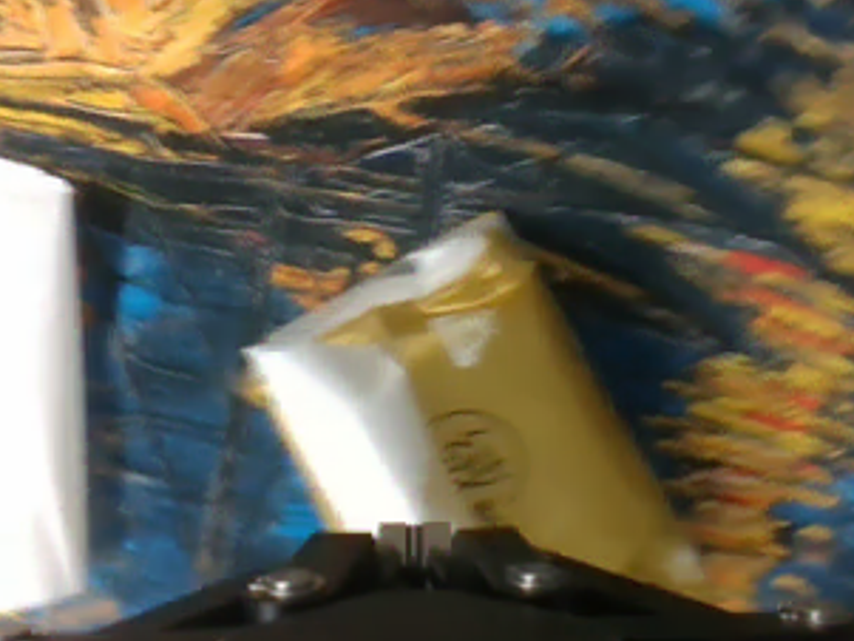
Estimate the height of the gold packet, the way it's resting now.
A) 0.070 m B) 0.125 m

A

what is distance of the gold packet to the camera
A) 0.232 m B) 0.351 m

B

